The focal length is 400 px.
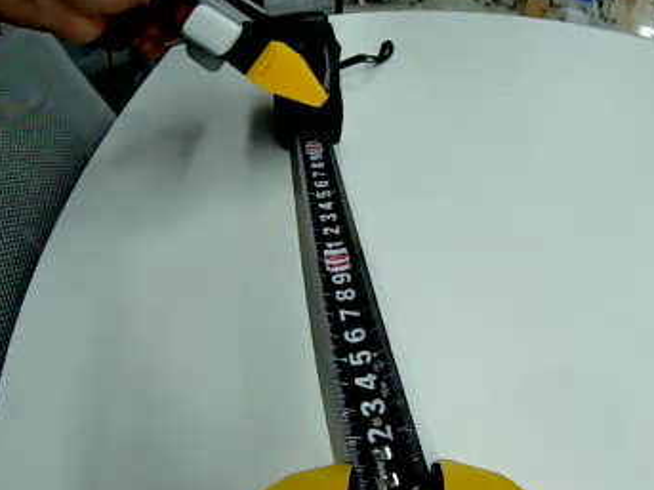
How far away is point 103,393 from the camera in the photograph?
155mm

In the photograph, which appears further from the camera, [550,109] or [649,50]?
[649,50]

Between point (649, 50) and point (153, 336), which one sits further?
point (649, 50)

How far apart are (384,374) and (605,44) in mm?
670

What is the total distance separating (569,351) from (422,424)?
0.070 metres

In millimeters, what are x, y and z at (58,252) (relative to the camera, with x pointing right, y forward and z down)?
(-186, 233, 3)

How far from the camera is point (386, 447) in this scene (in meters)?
0.109

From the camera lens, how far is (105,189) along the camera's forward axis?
0.918 feet

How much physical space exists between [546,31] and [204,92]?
0.531 m

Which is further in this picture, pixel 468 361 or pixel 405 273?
pixel 405 273

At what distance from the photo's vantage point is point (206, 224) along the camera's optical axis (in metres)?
0.232

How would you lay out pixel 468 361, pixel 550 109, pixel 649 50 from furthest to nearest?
pixel 649 50 > pixel 550 109 > pixel 468 361

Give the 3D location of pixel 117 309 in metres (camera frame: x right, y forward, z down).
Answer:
(-0.112, 0.191, 0.032)

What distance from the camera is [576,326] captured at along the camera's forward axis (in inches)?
5.86

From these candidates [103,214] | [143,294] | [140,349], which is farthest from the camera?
[103,214]

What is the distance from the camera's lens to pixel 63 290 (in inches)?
8.12

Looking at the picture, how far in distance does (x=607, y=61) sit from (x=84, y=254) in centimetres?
62.2

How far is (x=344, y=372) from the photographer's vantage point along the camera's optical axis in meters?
0.138

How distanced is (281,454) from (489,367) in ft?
0.284

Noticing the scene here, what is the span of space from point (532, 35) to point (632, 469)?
59.7 centimetres

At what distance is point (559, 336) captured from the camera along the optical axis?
14.8 cm

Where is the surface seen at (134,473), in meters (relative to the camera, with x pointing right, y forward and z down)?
(-0.080, 0.127, 0.086)

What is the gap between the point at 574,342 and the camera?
0.472ft
